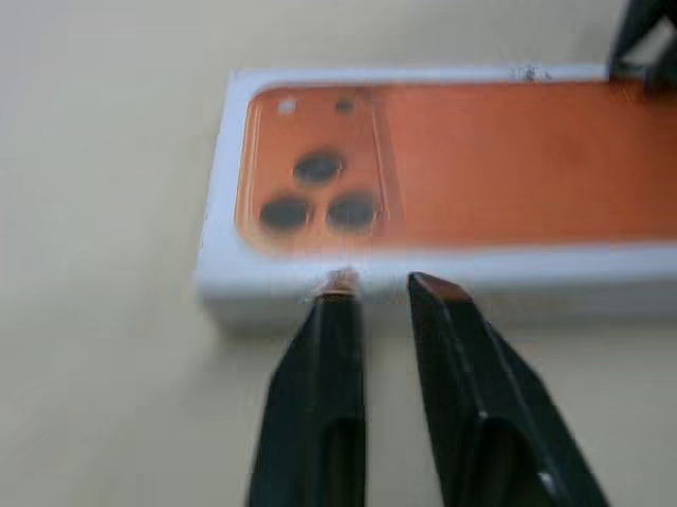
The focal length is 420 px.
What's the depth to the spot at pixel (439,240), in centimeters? Roughly 10.7 cm.
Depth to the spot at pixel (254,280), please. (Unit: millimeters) Approximately 103 mm.
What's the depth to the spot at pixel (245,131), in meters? The spot at pixel (245,131) sits about 0.129 m away.
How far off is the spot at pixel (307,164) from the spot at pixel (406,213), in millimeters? roughly 32 mm
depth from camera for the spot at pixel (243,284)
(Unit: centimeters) Depth: 10.3 cm.
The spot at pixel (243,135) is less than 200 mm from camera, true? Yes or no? Yes
